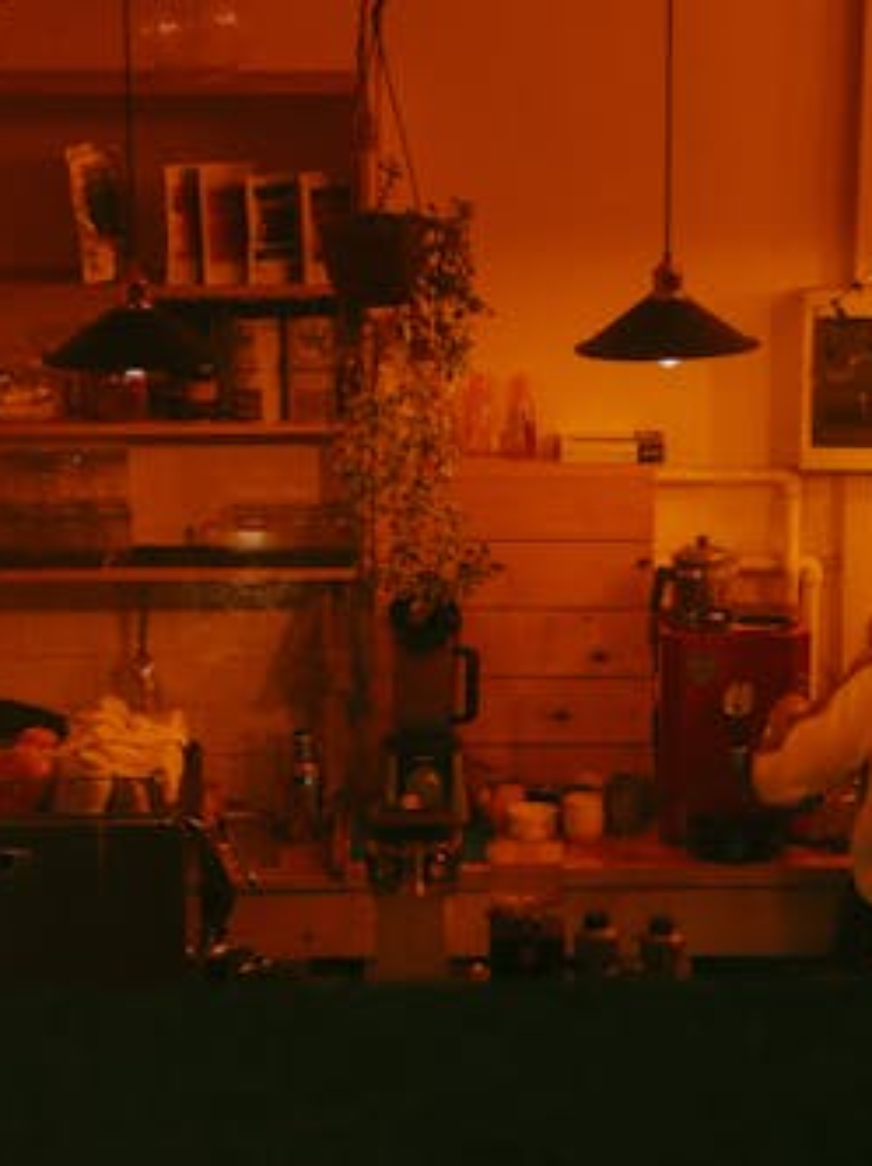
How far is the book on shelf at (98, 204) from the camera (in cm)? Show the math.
Endpoints: (90, 142), (107, 283)
Real span: about 34.5 cm
Span in pixels = sqrt((107 - 90)^2 + (283 - 142)^2) = 142 px
Focal length: about 2350 px
Depth = focal length * real span / span in pixels = 2350 * 34.5 / 142 = 571.0 cm
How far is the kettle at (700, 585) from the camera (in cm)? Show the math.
Endpoints: (698, 535), (697, 624)
Real span: about 21.3 cm
Span in pixels = sqrt((698 - 697)^2 + (624 - 535)^2) = 89 px
Depth = focal length * real span / span in pixels = 2350 * 21.3 / 89 = 562.4 cm
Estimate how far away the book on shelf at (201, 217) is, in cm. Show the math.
Endpoints: (209, 161), (208, 287)
Real span: about 30.8 cm
Span in pixels = sqrt((209 - 208)^2 + (287 - 161)^2) = 126 px
Depth = focal length * real span / span in pixels = 2350 * 30.8 / 126 = 574.4 cm
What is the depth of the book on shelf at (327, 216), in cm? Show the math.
Endpoints: (326, 175), (326, 285)
Real span: about 27.0 cm
Span in pixels = 285 - 175 = 110 px
Depth = focal length * real span / span in pixels = 2350 * 27.0 / 110 = 576.8 cm
